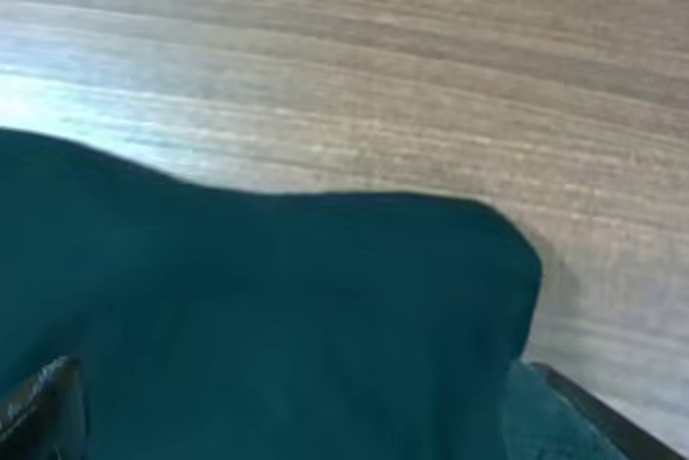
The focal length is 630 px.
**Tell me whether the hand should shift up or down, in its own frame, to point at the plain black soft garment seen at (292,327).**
For pointing at the plain black soft garment seen at (292,327), the required vertical shift in the tool frame is down.

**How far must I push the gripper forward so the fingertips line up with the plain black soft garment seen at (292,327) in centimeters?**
The plain black soft garment: 14.1 cm.

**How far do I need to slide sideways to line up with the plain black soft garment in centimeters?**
For the plain black soft garment: 0.8 cm to the left.

